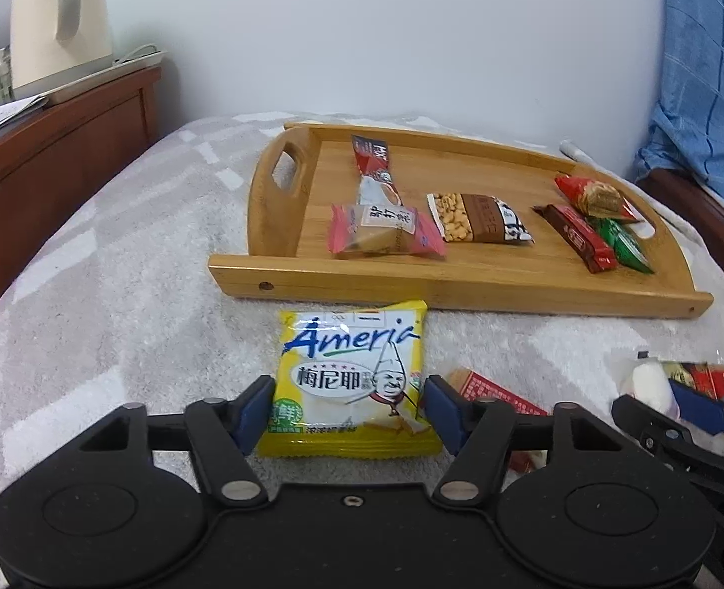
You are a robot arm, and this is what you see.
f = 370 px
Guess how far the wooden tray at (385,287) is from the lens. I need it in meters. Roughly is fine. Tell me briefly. It's roughly 0.19 m from the lens.
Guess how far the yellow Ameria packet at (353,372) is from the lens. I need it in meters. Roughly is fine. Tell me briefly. It's roughly 0.15 m from the lens.
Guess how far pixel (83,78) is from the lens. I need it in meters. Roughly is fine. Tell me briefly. It's roughly 0.30 m from the lens.
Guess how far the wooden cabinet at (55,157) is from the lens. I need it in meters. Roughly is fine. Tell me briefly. It's roughly 0.30 m from the lens.
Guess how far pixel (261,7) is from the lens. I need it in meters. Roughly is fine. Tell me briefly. It's roughly 0.47 m from the lens.
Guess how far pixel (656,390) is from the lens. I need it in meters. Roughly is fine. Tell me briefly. It's roughly 0.16 m from the lens.
